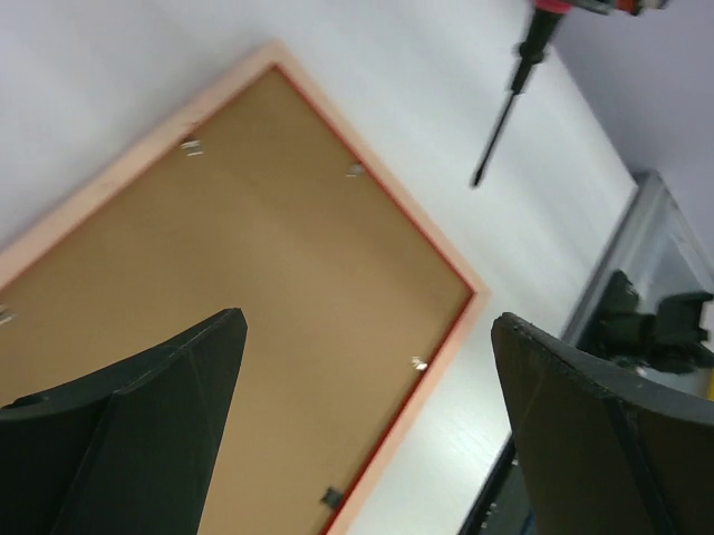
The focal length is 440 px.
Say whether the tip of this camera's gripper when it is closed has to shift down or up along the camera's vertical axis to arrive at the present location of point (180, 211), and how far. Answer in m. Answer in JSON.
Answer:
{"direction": "up", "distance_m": 0.063}

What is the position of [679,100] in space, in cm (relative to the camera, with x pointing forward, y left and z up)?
(62.3, -45.9, 24.2)

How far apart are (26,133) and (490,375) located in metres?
0.478

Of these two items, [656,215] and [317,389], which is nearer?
[317,389]

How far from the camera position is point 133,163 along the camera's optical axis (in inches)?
12.48

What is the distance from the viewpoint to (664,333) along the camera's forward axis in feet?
1.630

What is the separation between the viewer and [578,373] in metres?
0.090

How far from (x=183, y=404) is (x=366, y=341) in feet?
1.025

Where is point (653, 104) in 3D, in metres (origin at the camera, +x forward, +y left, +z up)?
(0.645, -0.435, 0.246)

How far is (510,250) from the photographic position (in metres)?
0.529

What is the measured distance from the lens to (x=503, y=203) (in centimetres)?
53.0

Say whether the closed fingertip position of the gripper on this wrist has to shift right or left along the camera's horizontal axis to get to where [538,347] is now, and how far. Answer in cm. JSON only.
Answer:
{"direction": "right", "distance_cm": 4.3}

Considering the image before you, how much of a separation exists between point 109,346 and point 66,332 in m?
0.028

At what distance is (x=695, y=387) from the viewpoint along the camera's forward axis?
69.9 cm

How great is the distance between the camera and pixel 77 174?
1.012ft

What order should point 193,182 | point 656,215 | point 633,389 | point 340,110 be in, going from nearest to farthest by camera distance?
point 633,389, point 193,182, point 340,110, point 656,215

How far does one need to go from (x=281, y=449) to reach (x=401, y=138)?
322 millimetres

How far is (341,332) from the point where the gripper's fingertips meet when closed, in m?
0.253

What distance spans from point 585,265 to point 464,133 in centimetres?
26.5

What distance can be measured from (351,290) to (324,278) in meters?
0.030

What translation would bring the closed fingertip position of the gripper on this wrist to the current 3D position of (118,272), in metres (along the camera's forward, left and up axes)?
(0.162, 0.177, 0.016)

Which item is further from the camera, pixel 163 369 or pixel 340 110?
pixel 340 110

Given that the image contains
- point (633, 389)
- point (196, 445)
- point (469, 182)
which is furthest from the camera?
point (469, 182)

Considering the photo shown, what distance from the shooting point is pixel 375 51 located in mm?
449

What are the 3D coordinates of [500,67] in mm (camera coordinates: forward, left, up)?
(546, -174, 254)

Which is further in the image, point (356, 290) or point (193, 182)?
point (356, 290)

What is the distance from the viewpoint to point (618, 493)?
74mm
